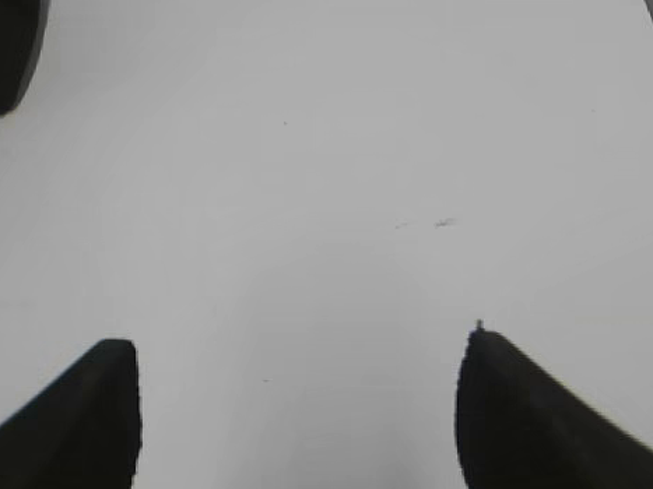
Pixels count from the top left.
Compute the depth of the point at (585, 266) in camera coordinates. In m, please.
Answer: 0.388 meters
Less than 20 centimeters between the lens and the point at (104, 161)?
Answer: no
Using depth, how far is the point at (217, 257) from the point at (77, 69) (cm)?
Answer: 18.2 centimeters
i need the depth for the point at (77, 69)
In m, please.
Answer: 0.458 meters
